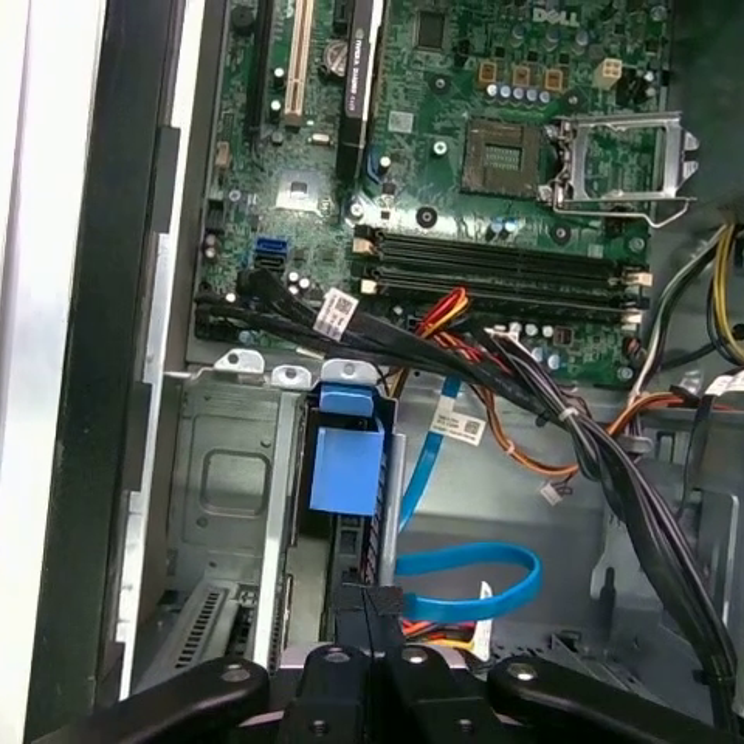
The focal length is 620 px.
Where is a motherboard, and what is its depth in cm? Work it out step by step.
Location: (396, 161)
Opposite edges: (213, 145), (635, 193)
Span in pixels = sqrt((635 - 213)^2 + (193 - 145)^2) = 425 px
Actual span ≈ 22.7 cm
Distance from the camera = focal length * actual span / span in pixels = 620 * 22.7 / 425 = 33.1 cm
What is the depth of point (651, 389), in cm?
34.1
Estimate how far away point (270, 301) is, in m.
0.28
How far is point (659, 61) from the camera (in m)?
0.34
